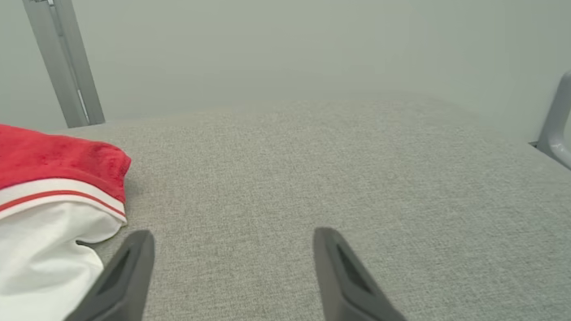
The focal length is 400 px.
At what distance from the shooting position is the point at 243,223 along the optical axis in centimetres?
27.0

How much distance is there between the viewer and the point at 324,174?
329mm

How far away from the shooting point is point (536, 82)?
0.919m

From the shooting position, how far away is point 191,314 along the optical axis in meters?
0.205

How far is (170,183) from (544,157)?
317 mm

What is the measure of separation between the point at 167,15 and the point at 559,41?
0.749 meters

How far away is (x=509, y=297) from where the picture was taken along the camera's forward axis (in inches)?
8.96

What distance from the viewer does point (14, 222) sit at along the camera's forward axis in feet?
0.702

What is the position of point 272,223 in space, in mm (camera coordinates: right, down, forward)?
(-9, 43, 271)

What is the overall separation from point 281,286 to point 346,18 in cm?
63.9

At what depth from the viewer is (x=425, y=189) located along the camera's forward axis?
314 mm

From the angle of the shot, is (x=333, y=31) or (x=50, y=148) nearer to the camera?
(x=50, y=148)

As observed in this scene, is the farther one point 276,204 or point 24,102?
point 24,102

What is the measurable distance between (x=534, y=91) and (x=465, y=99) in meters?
0.150

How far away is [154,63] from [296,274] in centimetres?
60.4

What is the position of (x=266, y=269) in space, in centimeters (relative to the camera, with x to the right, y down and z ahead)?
(-1.1, 6.5, 23.4)

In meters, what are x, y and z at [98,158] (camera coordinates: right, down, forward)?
(-0.131, -0.003, 0.270)

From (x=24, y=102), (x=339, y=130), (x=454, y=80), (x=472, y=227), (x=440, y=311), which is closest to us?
(x=440, y=311)

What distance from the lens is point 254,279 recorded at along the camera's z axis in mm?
227

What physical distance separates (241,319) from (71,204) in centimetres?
12.3

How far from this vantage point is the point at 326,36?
777 millimetres

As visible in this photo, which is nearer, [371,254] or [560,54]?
[371,254]

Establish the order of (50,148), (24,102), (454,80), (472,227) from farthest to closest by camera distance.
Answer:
(454,80) > (24,102) > (472,227) > (50,148)
